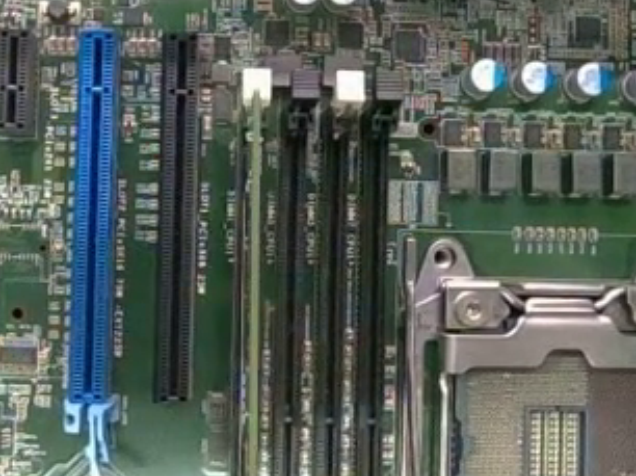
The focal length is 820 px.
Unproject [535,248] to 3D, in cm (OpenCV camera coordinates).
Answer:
(5.5, 0.3, 21.8)

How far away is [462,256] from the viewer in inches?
8.45

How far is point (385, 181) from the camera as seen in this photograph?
210 millimetres

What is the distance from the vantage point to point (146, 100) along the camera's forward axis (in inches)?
8.12

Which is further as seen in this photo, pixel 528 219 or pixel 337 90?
pixel 528 219

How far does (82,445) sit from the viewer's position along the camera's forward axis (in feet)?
0.664

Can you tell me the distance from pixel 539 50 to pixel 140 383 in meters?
0.134

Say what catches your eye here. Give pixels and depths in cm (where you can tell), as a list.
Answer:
- ram (252, 285)
- open CPU socket (560, 435): 21.6 cm

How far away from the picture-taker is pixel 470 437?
213 mm

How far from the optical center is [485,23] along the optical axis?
0.713 feet

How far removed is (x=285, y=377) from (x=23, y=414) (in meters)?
0.067

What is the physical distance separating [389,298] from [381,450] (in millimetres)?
38

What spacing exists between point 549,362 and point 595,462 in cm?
2.8

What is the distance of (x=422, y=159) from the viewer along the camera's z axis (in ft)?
0.704

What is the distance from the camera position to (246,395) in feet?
0.676

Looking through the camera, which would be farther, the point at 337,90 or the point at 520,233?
the point at 520,233

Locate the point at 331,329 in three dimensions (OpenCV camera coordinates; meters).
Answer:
(0.003, 0.023, 0.210)
